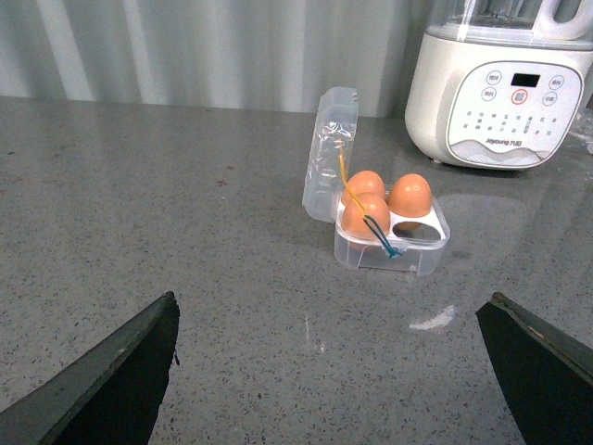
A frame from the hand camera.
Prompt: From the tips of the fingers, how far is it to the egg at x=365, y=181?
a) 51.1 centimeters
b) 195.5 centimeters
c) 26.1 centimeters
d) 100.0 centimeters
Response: c

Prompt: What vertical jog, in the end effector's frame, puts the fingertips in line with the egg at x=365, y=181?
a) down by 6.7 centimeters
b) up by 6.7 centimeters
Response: a

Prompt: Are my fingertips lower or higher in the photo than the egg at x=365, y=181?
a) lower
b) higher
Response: a

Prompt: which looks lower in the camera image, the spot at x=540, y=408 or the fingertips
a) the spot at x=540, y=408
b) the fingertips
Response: a

